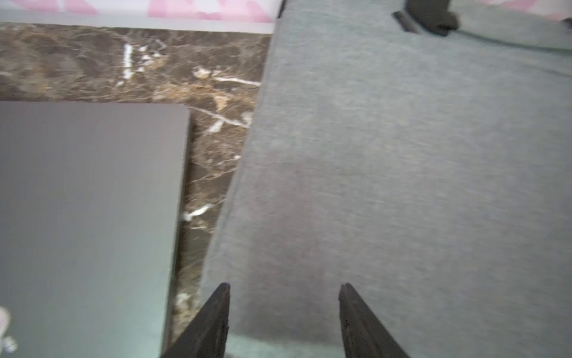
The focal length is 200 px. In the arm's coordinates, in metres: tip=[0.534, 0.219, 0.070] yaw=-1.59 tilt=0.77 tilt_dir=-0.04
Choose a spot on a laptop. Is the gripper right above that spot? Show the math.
Laptop: pixel (92, 160)
Where the gripper would land: (283, 286)
Offset right in the image ≈ -0.149 m
Offset up in the image ≈ 0.077 m
Image right, in the arm's axes = (cos(yaw), sin(yaw)) = (cos(-1.59), sin(-1.59)) = (-0.019, -1.000)
Image up, in the arm's axes = (-sin(yaw), cos(yaw)) = (1.000, -0.019)
Move = offset right × image right + offset up × image up = -0.149 × (-0.019, -1.000) + 0.077 × (1.000, -0.019) = (0.080, 0.148) m
Goal = tip + move = (0.534, 0.219) + (0.080, 0.148) = (0.614, 0.367) m
Distance to move = √(0.080² + 0.148²) = 0.168 m
Lined up (within 0.02 m)? 0.168 ≥ 0.02, so no
